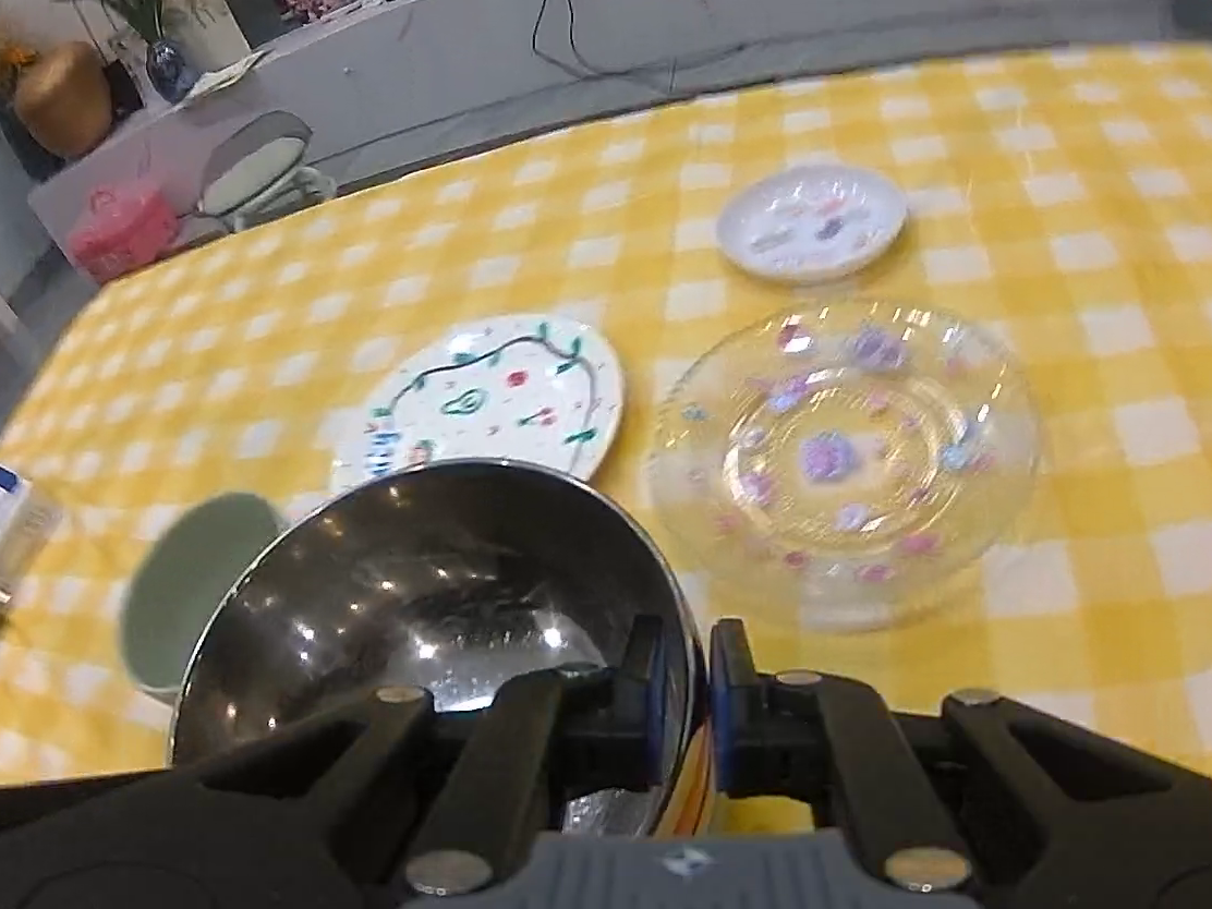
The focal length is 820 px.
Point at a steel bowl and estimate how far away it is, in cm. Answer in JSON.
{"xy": [451, 576], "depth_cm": 19.0}
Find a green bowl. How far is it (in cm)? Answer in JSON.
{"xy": [221, 536], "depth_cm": 31.1}
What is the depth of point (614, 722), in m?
0.093
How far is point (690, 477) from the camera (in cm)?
31.6
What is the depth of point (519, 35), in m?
1.538
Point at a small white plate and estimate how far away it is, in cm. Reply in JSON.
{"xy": [821, 221], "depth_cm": 40.4}
